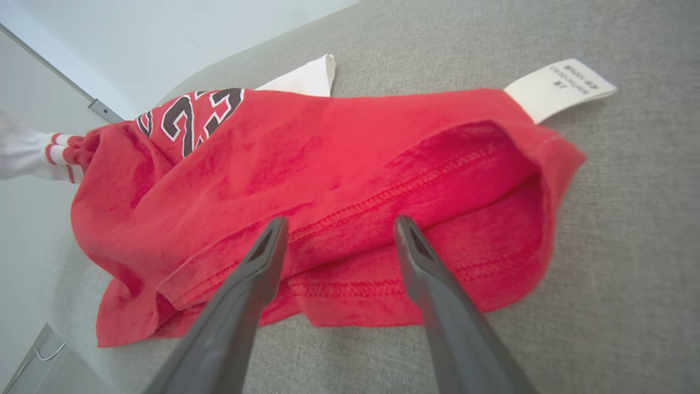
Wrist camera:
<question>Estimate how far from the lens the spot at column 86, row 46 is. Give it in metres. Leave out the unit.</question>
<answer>0.785</answer>
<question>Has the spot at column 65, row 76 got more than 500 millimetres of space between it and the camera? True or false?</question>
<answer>True</answer>
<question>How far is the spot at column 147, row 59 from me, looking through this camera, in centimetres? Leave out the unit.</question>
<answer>77.5</answer>
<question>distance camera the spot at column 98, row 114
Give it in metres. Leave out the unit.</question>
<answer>0.952</answer>
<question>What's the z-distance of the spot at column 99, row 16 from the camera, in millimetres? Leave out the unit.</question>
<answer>675</answer>
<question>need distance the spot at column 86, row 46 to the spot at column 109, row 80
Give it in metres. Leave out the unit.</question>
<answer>0.148</answer>
